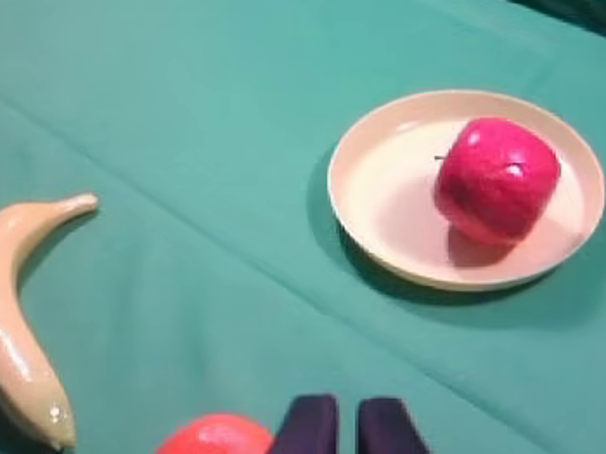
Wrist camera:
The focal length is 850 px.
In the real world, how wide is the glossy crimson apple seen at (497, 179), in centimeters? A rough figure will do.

I'd put it at 7 centimeters.

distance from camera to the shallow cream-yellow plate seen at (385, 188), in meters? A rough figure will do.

Roughly 0.59 meters from the viewpoint.

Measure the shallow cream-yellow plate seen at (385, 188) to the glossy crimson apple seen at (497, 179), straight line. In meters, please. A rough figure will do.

Just about 0.11 meters.

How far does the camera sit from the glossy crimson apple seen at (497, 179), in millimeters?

502 millimeters from the camera.

